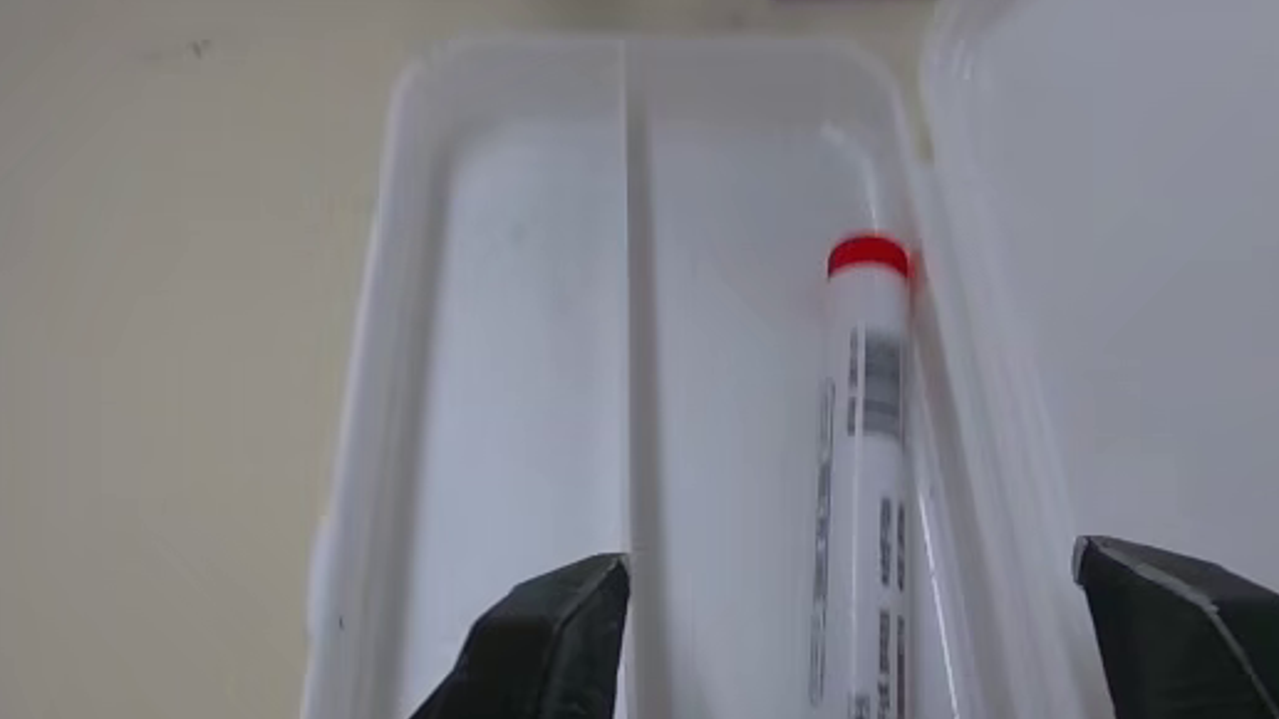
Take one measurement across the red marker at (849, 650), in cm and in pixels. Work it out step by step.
Real span ≈ 1.4 cm
Endpoints: (812, 650), (911, 651)
Span in the image = sqrt((911 - 812)^2 + (651 - 650)^2) = 99 px
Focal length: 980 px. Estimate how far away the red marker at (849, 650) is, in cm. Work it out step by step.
Depth = focal length * real span / span in the image = 980 * 1.4 / 99 = 13.9 cm
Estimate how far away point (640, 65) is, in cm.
19.6
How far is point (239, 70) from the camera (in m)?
0.185
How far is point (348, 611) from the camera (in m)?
0.135
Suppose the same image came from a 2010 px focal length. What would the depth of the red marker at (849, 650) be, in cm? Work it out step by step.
Depth = focal length * real span / span in the image = 2010 * 1.4 / 99 = 28.4 cm
